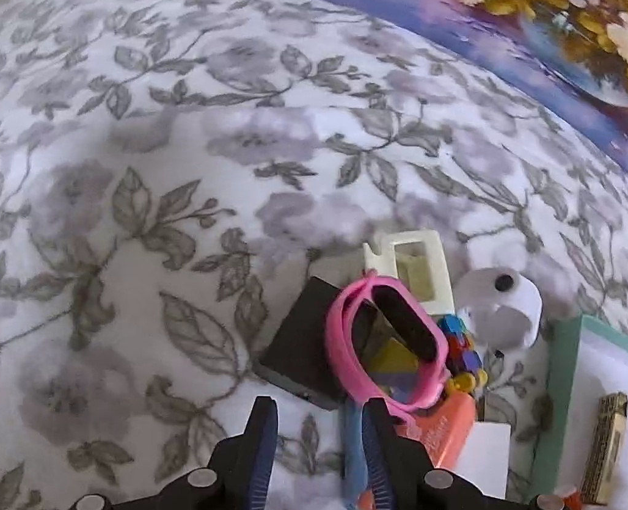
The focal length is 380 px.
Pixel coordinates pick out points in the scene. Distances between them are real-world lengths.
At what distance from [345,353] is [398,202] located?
0.416 ft

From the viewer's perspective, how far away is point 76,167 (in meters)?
0.21

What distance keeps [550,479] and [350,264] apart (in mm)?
171

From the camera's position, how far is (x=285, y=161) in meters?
0.24

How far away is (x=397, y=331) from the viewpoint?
162mm

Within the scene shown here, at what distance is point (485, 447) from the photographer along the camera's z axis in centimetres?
15.3

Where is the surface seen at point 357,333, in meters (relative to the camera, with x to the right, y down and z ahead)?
(0.020, 0.035, 0.166)

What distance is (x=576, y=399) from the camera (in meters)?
0.20

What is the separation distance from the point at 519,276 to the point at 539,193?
152 millimetres

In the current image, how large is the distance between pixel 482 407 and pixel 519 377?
36 millimetres

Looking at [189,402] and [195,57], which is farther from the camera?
[195,57]

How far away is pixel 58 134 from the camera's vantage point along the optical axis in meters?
0.22

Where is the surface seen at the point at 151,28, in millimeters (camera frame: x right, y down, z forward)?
(-155, -228, 295)

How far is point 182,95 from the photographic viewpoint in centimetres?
25.4

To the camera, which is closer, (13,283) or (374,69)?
(13,283)

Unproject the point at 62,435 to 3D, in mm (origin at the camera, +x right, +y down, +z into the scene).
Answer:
(-129, 86, 143)

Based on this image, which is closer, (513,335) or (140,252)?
(513,335)

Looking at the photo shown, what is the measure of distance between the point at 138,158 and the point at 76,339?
0.399 ft

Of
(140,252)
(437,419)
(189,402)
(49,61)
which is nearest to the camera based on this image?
(437,419)

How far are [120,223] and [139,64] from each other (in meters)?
0.16

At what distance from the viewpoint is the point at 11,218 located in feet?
0.62

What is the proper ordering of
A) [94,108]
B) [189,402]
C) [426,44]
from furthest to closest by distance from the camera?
[426,44] > [94,108] > [189,402]

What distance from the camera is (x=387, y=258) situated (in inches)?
7.60
